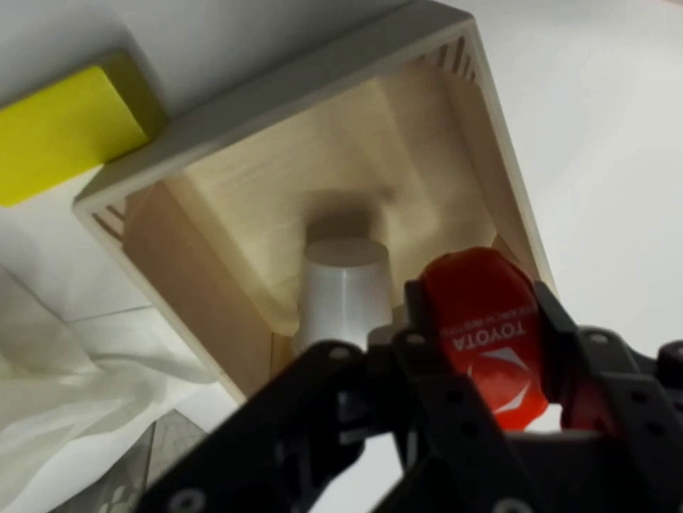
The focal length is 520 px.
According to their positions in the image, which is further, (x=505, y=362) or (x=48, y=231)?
(x=48, y=231)

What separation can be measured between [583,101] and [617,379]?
0.157 meters

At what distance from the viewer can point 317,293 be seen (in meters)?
0.210

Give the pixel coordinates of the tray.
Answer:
(296,117)

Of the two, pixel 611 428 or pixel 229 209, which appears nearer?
pixel 611 428

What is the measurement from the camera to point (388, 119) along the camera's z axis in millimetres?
213

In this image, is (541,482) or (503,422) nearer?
(541,482)

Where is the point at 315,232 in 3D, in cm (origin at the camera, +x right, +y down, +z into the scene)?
(-1.1, -1.1, 23.4)

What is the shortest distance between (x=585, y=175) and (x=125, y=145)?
193mm

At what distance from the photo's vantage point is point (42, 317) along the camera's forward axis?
238 mm

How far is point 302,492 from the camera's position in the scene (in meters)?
0.100

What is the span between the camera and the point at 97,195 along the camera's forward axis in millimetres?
155

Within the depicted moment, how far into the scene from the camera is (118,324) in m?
0.246

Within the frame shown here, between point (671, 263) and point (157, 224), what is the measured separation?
0.249 m

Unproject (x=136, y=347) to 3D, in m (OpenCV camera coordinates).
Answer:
(-0.094, 0.042, 0.249)

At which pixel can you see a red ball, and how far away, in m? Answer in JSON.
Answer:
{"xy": [493, 335], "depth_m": 0.139}

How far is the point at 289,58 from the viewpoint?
199mm

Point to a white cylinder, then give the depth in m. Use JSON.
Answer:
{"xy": [346, 289], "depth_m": 0.205}

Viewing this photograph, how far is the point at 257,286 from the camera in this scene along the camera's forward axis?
9.49 inches

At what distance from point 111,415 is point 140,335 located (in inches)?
1.51
